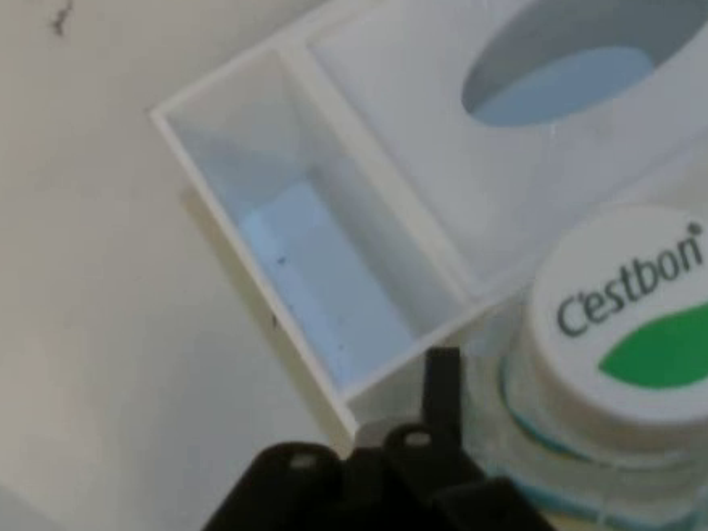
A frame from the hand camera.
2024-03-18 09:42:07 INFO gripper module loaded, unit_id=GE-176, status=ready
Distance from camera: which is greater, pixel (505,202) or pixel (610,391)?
pixel (505,202)
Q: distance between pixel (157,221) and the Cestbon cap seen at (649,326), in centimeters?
25.8
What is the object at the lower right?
Bottle
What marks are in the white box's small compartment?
Small dark specks
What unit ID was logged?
The logged unit ID is GE-176.
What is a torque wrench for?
A torque wrench tightens bolts or nuts to a set torque.
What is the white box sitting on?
A pale, flat surface
